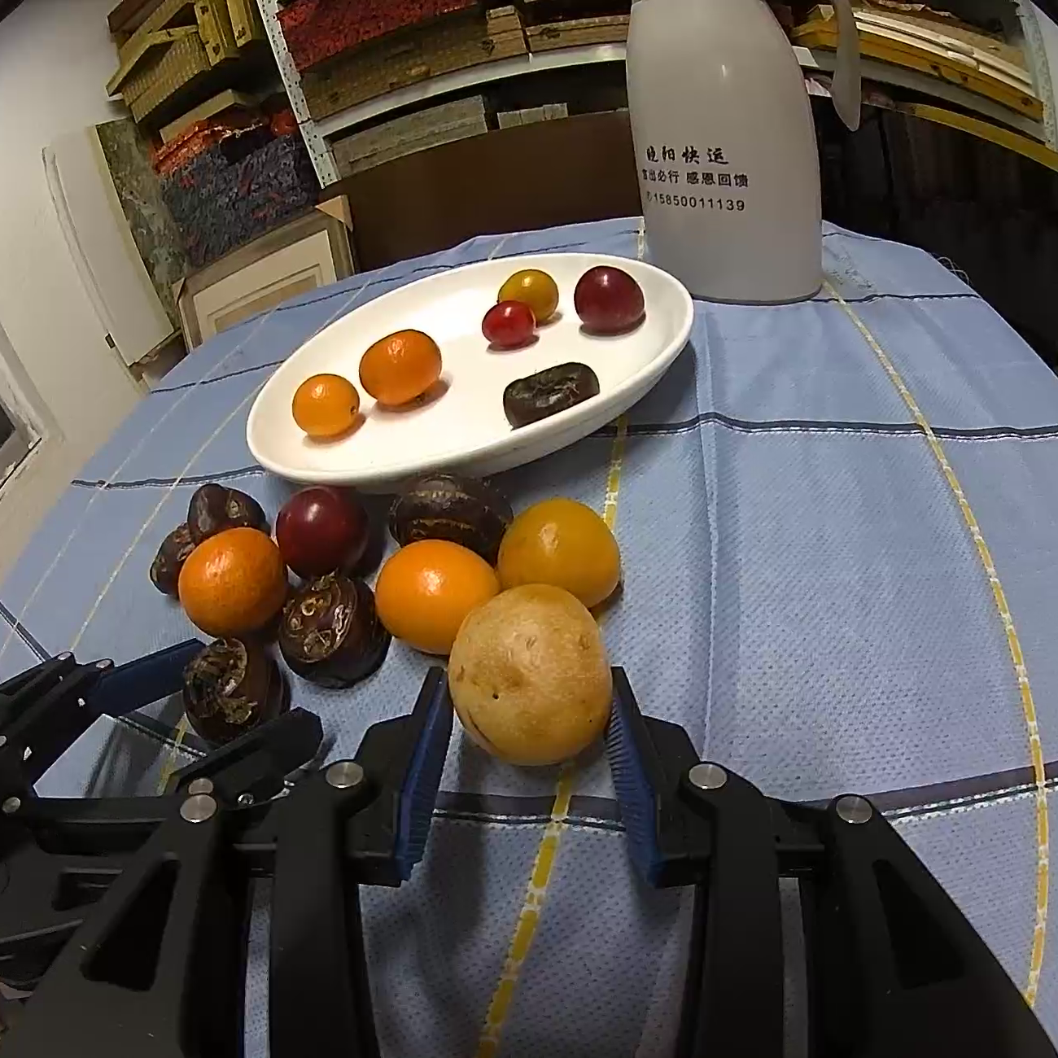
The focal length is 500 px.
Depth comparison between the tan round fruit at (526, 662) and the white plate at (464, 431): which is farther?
the white plate

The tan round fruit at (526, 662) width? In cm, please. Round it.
4cm

